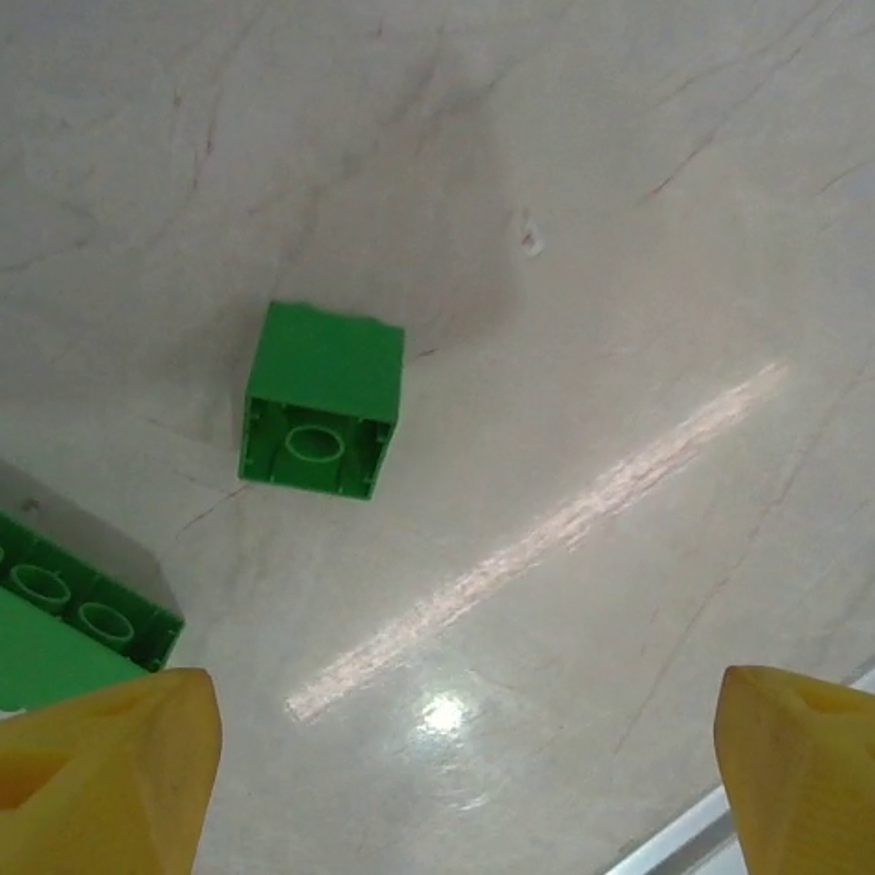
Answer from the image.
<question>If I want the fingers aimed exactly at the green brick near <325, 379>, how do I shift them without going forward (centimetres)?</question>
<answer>2.9 centimetres to the left / 1.5 centimetres up.</answer>
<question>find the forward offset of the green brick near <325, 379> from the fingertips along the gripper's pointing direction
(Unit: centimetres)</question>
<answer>7.6 centimetres.</answer>
